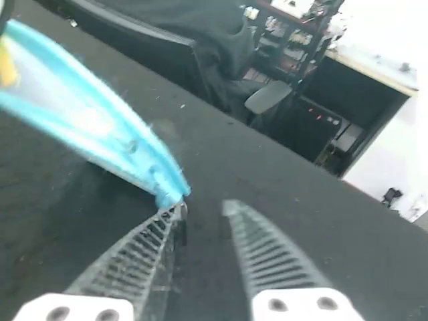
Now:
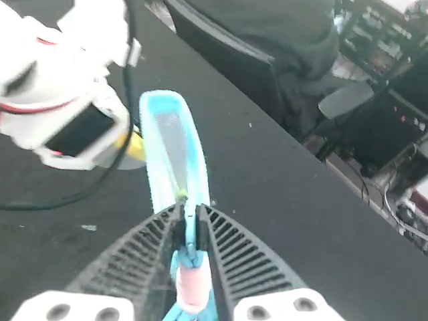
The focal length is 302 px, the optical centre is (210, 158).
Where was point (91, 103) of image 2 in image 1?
out of view
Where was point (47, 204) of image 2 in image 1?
out of view
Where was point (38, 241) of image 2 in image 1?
out of view
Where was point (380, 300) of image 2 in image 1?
[367, 257]
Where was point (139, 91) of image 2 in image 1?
hidden
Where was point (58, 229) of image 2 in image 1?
out of view
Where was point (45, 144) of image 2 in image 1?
out of view
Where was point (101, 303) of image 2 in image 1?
on the gripper
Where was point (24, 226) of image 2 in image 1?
out of view
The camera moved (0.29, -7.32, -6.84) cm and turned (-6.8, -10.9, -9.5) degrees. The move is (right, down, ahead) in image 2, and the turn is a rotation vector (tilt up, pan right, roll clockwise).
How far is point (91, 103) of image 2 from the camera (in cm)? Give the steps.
Match in image 1: out of view, so can't triangulate
Estimated depth: about 14.6 cm
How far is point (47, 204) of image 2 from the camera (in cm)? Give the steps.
Match in image 1: out of view, so can't triangulate
Estimated depth: about 34.1 cm
